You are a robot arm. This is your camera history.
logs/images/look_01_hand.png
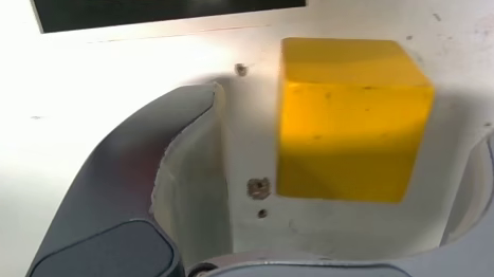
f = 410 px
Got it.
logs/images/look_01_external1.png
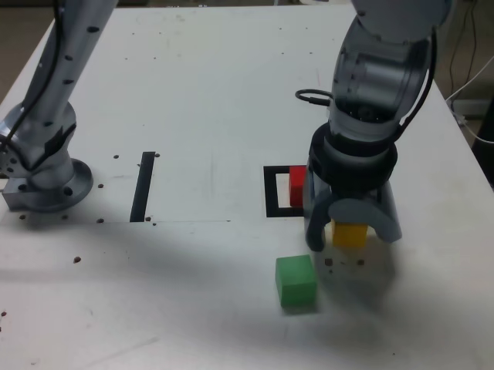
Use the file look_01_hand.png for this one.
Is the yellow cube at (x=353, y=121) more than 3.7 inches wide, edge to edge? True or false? false
